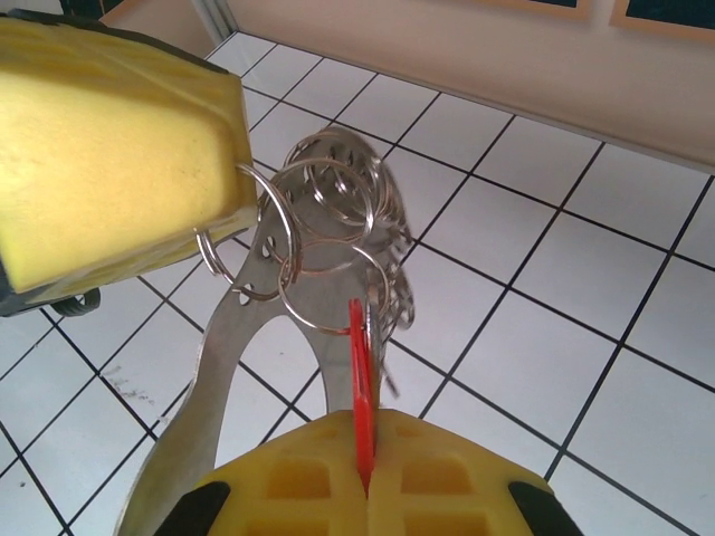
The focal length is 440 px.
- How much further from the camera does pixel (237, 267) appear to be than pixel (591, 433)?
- 156 mm
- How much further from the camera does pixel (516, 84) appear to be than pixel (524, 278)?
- 96 mm
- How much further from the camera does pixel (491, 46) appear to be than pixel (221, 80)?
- 392 mm
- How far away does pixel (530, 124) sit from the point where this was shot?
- 489 mm
